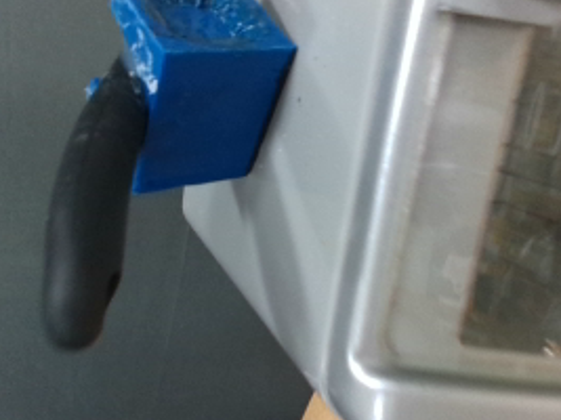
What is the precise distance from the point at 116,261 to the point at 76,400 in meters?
0.574

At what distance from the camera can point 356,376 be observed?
0.144 metres

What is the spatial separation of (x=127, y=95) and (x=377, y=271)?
2.99 inches

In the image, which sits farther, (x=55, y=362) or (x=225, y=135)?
(x=55, y=362)

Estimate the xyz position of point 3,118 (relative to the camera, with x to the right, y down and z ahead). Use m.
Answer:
(-0.201, -0.066, 0.473)

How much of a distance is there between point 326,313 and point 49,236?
6.5 cm

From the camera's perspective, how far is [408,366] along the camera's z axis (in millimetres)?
143

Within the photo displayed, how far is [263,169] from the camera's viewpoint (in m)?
0.199

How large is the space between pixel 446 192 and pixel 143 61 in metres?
0.082

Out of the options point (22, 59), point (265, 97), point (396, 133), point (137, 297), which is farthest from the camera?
point (137, 297)

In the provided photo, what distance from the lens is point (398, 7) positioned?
5.11 inches

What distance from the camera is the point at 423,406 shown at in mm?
140

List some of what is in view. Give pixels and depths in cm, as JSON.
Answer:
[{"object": "oven", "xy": [396, 198], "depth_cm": 13.4}]

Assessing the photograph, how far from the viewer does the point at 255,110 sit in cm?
18.6

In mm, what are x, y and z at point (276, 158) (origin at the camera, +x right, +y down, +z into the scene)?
(-1, -15, 189)

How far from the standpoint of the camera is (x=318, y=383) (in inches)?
6.22

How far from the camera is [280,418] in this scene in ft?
2.492

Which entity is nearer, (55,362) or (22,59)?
(22,59)
